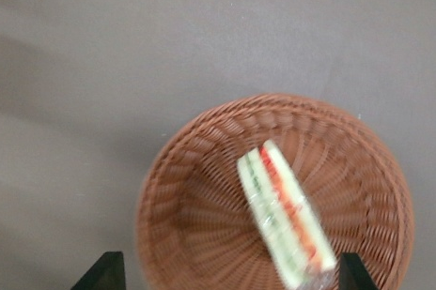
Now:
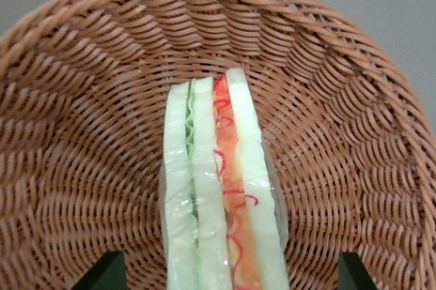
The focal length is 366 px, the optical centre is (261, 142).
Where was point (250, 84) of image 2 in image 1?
[277, 142]
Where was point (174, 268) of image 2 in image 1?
[273, 249]
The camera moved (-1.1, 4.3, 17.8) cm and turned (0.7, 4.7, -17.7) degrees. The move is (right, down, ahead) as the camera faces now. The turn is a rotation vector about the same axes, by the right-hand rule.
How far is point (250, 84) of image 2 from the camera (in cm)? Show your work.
In image 1: (277, 142)
Lens distortion: small
Corrected for the turn = (277, 142) rotated by (-0.7, -4.7, 17.7) degrees = (246, 147)
Shift in y = 147 - 84 = 63 px
Pixels from centre = 147 - 142 = 5 px
Depth = (focal length * move down - pixels from centre * move ahead) / shift = (366 * 4.3 - 5 * 17.8) / 63 = (1573.8 - 89) / 63 = 1484.8 / 63 = 23.6 cm
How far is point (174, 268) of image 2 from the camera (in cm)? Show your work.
In image 1: (273, 249)
Lens distortion: small
Corrected for the turn = (273, 249) rotated by (-0.7, -4.7, 17.7) degrees = (209, 248)
Shift in x = 209 - 174 = 35 px
Pixels from centre = 209 - 261 = -52 px
Depth = (focal length * move right - pixels from centre * move ahead) / shift = (366 * (-1.1) - (-52) * 17.8) / 35 = (-402.6 - (-925.6)) / 35 = 523 / 35 = 14.9 cm
